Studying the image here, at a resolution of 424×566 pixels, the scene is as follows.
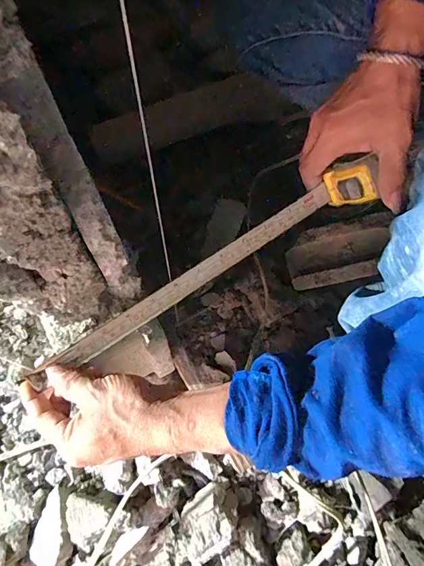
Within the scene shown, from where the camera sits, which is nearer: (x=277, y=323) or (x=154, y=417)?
(x=154, y=417)

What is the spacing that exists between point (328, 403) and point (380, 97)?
0.240 m

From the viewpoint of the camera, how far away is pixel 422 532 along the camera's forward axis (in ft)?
1.468

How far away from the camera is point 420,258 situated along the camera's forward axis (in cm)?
24.8

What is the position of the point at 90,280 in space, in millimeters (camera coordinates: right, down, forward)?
(-94, -2, 301)

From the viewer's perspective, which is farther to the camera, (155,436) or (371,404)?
(155,436)

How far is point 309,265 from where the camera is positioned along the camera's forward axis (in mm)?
634

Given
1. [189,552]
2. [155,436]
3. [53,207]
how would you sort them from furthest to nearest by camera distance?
1. [189,552]
2. [155,436]
3. [53,207]

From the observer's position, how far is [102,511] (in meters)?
0.500

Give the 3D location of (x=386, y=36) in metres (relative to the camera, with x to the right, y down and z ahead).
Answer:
(0.138, -0.195, 0.308)

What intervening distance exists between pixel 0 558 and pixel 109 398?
1.355 ft

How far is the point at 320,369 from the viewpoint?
261 mm

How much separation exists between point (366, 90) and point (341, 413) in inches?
9.87

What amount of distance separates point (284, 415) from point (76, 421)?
0.520 feet

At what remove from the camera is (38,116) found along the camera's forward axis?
20.1 cm

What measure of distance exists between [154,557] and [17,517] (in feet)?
0.645

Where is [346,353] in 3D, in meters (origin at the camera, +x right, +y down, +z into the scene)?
(0.089, 0.047, 0.257)

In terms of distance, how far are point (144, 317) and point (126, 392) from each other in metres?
0.078

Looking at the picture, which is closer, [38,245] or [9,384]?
[38,245]

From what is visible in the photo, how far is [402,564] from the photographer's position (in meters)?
0.469

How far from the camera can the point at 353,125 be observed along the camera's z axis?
0.324 meters

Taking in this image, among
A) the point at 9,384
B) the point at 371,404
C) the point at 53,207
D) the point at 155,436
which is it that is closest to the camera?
the point at 53,207

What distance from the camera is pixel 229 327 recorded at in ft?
2.042
